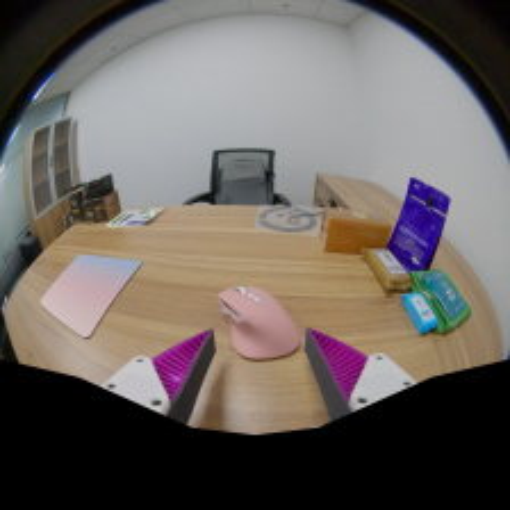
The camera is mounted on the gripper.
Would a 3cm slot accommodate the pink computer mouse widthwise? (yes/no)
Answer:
No
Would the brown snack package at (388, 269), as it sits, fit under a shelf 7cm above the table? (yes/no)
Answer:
Yes
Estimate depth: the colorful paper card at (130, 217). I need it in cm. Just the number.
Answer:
58.4
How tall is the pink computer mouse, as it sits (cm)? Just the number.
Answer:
4.4
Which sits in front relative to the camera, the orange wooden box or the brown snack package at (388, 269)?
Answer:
brown snack package
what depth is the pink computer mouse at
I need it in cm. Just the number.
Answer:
20.9
